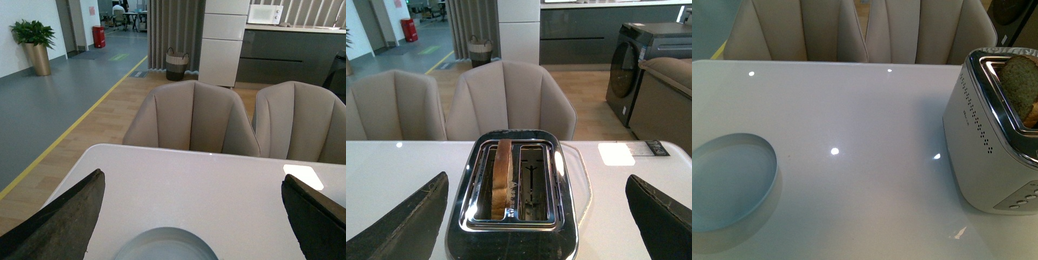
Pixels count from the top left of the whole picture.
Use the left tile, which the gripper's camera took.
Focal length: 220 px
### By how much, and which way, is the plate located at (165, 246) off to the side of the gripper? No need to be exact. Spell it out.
two centimetres left

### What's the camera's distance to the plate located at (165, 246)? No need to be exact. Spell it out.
forty-three centimetres

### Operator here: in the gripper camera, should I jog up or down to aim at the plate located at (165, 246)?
down

